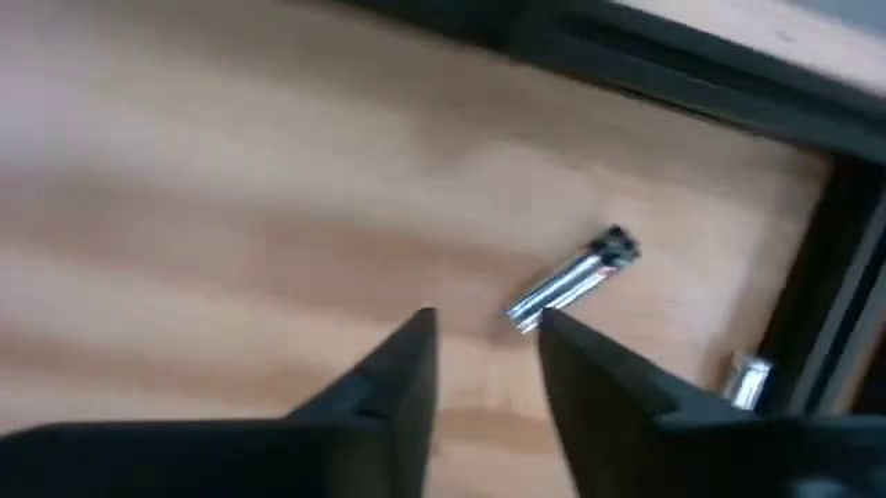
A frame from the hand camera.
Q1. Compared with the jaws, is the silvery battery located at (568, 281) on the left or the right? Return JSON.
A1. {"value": "right"}

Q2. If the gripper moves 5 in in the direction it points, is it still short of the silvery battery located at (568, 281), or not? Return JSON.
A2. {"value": false}

